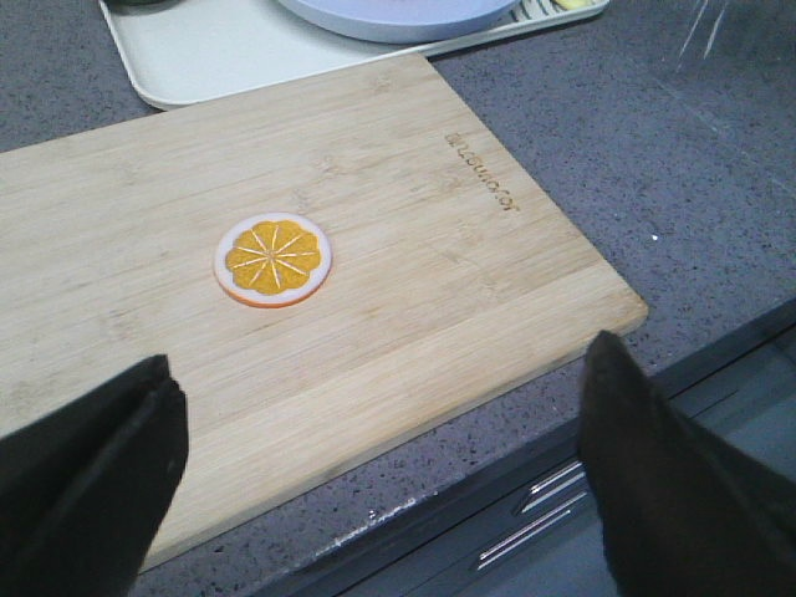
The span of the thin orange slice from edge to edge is 0.056 m.
